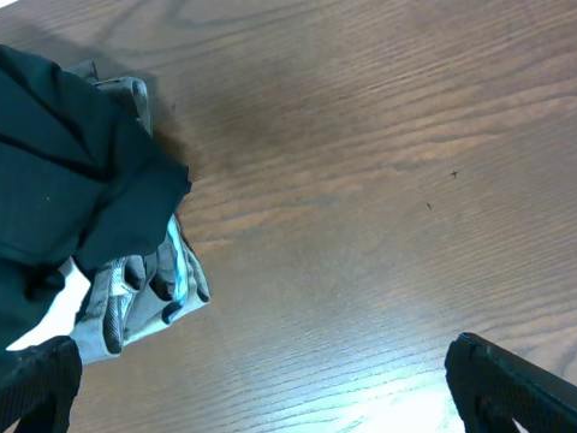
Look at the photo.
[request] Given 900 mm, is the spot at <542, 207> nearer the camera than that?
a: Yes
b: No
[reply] a: Yes
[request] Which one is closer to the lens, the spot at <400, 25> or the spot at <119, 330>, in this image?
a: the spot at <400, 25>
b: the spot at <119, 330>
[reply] b: the spot at <119, 330>
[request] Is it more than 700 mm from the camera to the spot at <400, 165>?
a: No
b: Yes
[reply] a: No
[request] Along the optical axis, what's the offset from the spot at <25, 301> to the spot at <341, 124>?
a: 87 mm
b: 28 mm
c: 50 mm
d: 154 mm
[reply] d: 154 mm
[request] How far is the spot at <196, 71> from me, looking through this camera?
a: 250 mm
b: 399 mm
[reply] b: 399 mm
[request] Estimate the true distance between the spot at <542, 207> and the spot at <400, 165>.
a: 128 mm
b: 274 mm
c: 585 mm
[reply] a: 128 mm
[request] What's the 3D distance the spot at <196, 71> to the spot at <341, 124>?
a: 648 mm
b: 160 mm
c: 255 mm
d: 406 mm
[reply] b: 160 mm
